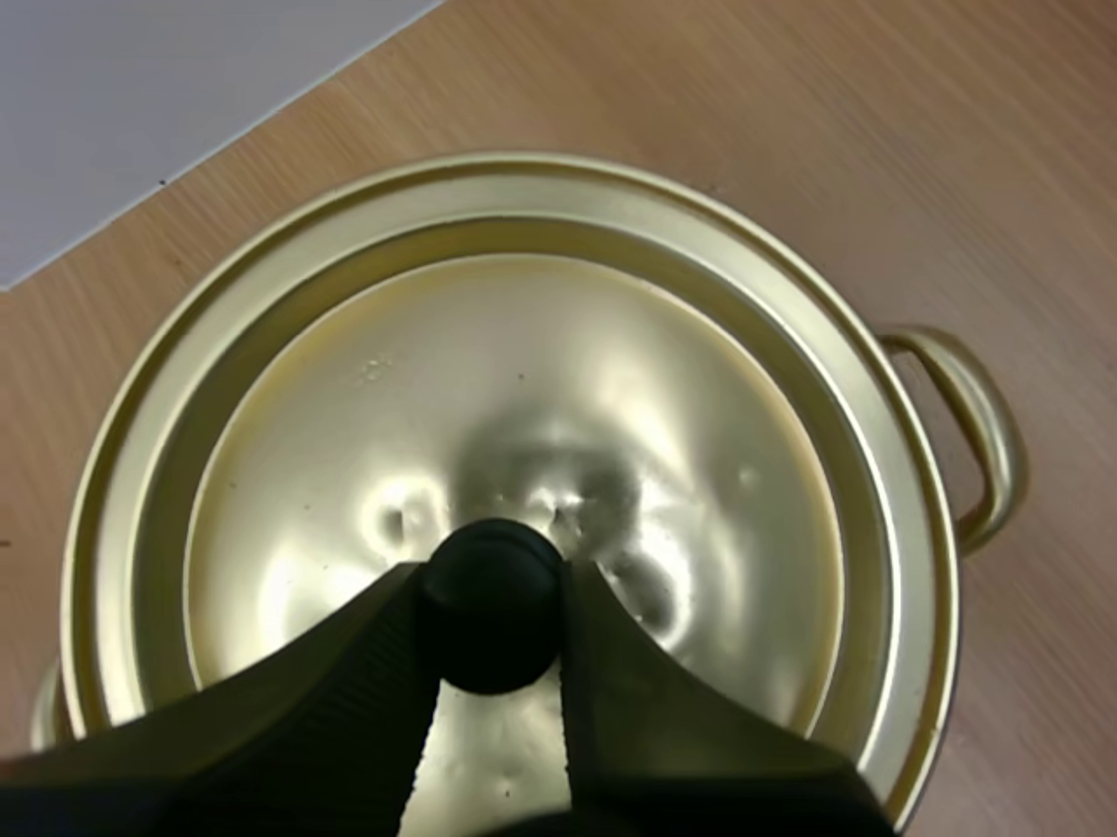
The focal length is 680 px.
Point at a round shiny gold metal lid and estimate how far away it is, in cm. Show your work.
Location: (555, 344)
Opposite edges: (108, 422), (944, 512)
Apparent size = √((944 − 108)² + (512 − 422)²) = 841 px
True size ≈ 16.6 cm
Depth = focal length × true size ÷ apparent size = 680 × 16.6 ÷ 841 = 13.4 cm
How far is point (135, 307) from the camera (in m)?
0.262
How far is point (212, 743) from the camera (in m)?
0.061
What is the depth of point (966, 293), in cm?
23.3
